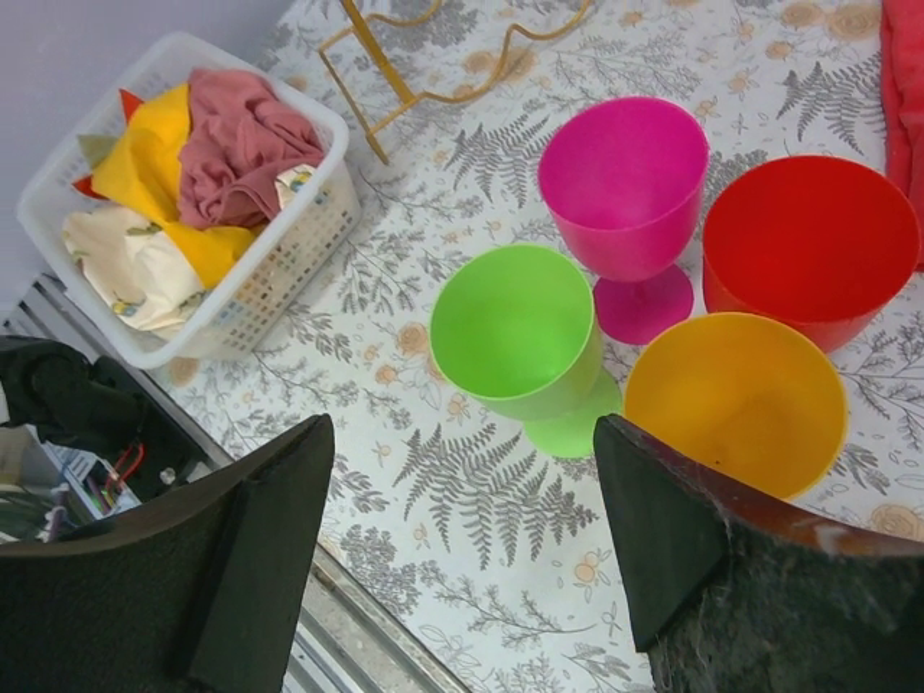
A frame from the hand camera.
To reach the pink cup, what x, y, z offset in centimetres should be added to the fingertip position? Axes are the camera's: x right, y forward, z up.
(9.4, 18.6, 13.0)

